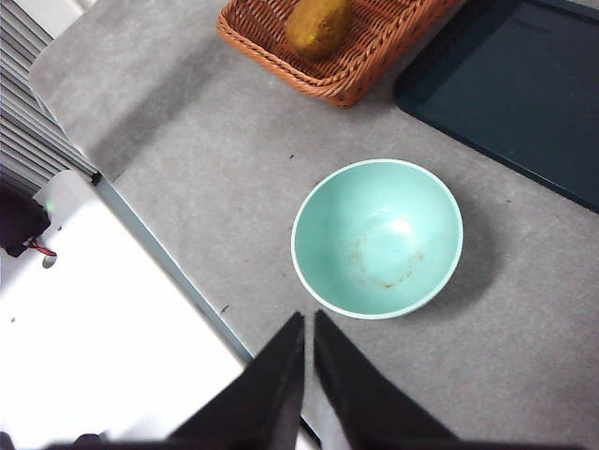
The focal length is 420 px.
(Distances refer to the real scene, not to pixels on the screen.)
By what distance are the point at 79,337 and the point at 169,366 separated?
4.39 inches

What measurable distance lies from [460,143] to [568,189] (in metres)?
0.09

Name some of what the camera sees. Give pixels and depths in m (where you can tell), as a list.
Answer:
- brown kiwifruit (317, 25): 0.410 m
- wicker basket (346, 66)
- bowl (377, 240): 0.347 m

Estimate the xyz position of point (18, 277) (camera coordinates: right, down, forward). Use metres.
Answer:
(-0.321, 0.059, 0.471)

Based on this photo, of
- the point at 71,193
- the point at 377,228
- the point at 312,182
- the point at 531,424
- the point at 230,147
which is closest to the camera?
the point at 531,424

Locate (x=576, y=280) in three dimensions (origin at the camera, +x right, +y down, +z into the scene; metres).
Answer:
(0.184, 0.039, 0.291)

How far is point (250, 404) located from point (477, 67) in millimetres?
388

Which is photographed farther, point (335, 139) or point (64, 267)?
point (64, 267)

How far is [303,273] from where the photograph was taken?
0.30 m

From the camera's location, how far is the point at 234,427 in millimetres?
69

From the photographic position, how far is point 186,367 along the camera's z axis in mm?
360

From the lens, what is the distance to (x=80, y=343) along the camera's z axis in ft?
1.33

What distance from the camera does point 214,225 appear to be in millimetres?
411

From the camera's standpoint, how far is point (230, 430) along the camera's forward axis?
0.07 meters

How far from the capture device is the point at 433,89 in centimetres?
38.9

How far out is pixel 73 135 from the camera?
21.38 inches

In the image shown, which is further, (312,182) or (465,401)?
(312,182)

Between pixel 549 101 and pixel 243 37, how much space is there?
30.7 centimetres
